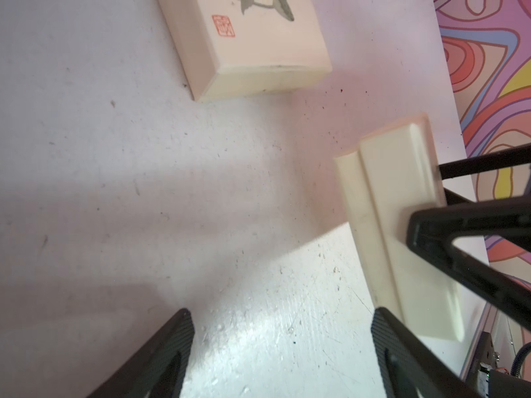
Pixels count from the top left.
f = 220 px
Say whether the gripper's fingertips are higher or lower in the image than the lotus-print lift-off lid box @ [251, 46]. lower
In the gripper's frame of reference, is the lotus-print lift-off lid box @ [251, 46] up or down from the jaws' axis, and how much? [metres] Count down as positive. -0.100
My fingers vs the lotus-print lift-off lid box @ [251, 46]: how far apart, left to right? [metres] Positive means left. 0.015
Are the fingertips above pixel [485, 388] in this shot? yes
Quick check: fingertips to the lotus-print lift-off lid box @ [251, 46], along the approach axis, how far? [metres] 0.062
